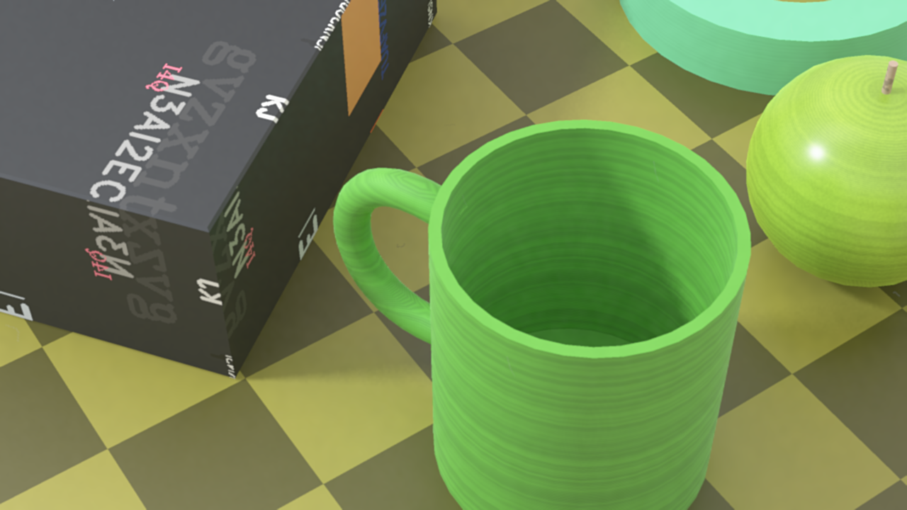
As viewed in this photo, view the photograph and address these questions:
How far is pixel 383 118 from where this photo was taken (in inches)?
20.51

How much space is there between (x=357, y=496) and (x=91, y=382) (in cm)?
8.6

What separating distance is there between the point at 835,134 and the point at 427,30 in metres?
0.169

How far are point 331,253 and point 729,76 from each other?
14.8cm

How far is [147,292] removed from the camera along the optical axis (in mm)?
433

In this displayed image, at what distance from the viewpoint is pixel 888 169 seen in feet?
1.402

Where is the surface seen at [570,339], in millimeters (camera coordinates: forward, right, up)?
(454, 33, -24)

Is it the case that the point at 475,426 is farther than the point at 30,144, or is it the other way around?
the point at 30,144

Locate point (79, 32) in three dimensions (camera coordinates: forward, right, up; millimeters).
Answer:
(454, -107, 64)

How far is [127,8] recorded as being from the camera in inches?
18.16

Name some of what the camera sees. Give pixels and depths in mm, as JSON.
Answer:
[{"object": "mug", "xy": [572, 277], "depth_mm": 440}]

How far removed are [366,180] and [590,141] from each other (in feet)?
0.189

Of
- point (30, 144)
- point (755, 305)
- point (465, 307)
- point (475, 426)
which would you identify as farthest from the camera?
point (755, 305)

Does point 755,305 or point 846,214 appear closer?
point 846,214

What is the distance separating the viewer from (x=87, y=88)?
439 millimetres

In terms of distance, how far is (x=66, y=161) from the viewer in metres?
0.420

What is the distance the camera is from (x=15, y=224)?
431 mm

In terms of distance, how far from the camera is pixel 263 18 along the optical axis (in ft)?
1.502
